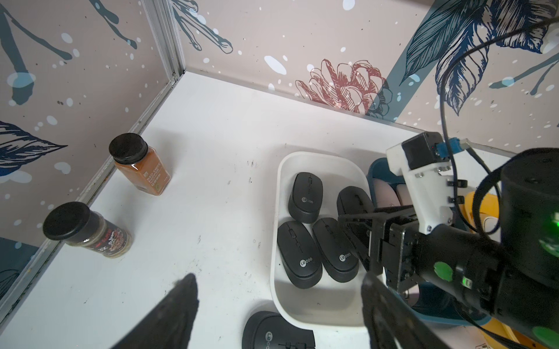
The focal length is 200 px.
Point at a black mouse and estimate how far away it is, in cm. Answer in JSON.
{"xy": [300, 252], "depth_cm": 30.4}
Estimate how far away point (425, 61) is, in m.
0.448
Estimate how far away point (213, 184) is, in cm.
37.4
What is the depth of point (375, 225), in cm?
21.2
